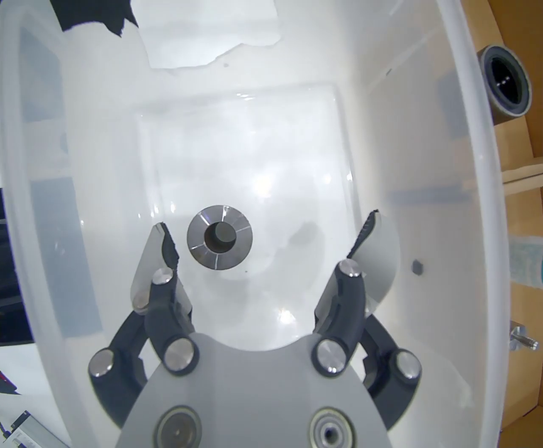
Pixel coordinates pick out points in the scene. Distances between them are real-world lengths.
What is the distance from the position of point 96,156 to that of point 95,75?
64 mm

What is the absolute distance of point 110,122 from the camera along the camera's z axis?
155 mm

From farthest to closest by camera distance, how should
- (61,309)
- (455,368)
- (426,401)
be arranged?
(61,309) → (426,401) → (455,368)

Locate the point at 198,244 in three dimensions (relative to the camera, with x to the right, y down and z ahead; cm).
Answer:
(-3.7, 1.6, 11.6)

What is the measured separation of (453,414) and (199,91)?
0.932 feet

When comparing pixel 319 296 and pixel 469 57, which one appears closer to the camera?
pixel 469 57

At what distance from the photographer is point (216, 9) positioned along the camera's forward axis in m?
0.163

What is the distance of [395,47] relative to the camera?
11.0 centimetres

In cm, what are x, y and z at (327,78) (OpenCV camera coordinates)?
(5.5, -11.7, 16.7)

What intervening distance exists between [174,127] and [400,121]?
16.3 centimetres

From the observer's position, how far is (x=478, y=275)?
8.6cm

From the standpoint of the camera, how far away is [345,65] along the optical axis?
6.15 inches

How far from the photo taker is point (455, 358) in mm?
103

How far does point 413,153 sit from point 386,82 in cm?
5.1

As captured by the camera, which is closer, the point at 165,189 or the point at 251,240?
the point at 251,240

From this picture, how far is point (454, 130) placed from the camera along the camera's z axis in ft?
0.289

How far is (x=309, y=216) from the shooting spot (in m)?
0.173
